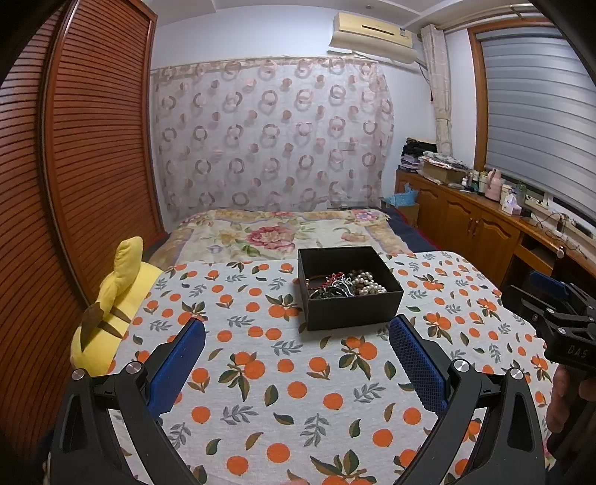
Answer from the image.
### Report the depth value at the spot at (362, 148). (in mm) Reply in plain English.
The distance between the lens and the spot at (362, 148) is 2005 mm.

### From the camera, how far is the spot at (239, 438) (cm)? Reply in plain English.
Looking through the camera, the spot at (239, 438) is about 16.2 cm away.

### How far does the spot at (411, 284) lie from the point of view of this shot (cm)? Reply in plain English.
Measured from the camera, the spot at (411, 284) is 38.0 cm away.

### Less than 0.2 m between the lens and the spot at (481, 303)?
No

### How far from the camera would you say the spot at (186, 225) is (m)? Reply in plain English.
From where the picture was taken, the spot at (186, 225) is about 1.234 m away.

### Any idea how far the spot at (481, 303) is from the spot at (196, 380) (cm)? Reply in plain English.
The spot at (196, 380) lies at a distance from the spot at (481, 303) of about 47.1 cm.

